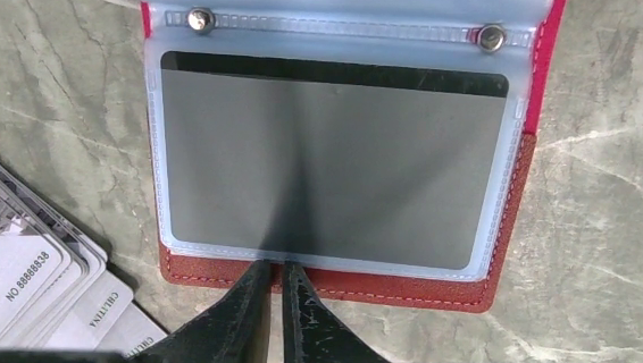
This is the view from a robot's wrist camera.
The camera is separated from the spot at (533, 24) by 12.1 centimeters.
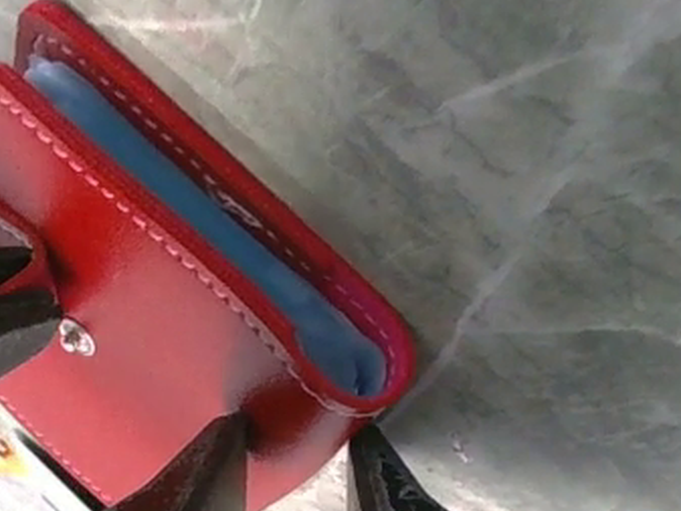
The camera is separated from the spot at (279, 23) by 10.6 centimeters.
